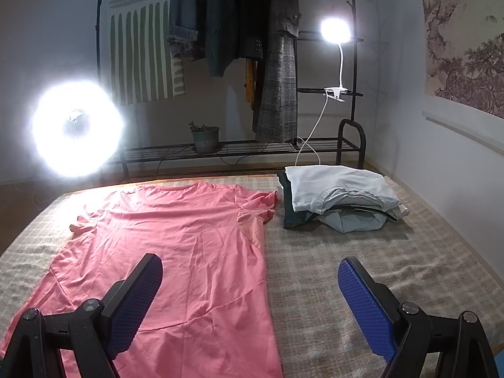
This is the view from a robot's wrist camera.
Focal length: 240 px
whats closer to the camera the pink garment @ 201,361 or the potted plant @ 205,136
the pink garment
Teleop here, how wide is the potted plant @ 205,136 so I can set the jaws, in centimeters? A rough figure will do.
13 cm
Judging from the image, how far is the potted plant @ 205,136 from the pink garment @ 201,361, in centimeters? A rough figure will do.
110 cm
